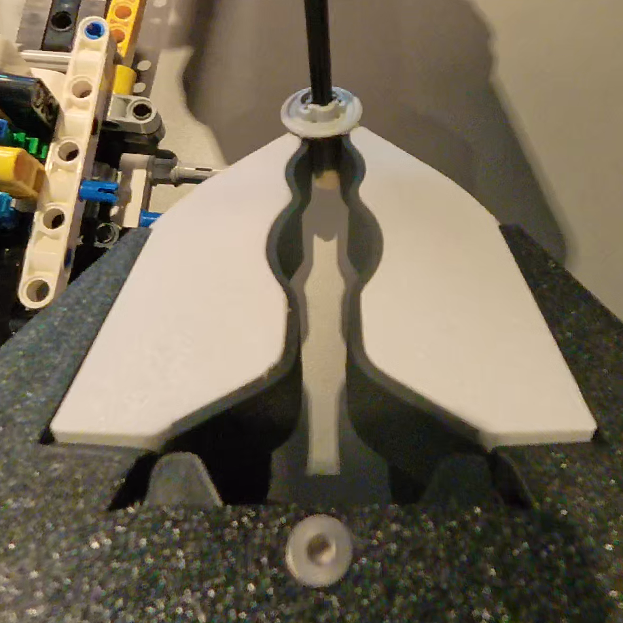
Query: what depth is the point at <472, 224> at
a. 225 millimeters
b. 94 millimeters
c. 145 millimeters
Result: b
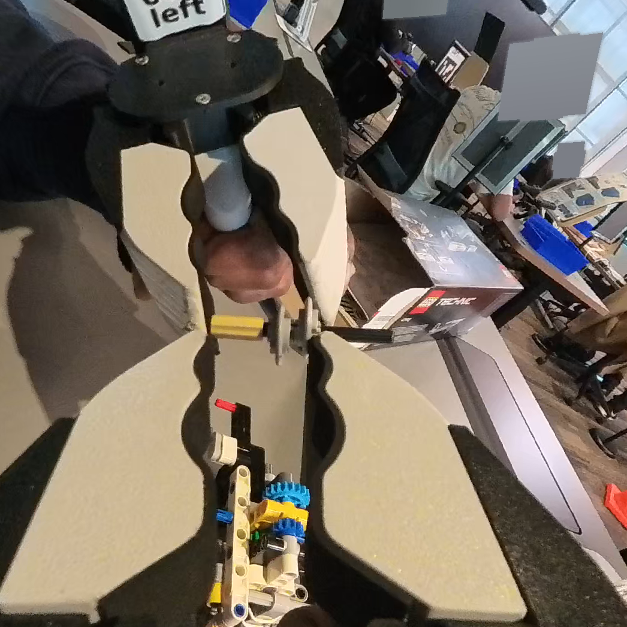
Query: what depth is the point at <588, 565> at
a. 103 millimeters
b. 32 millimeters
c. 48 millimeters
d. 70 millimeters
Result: d
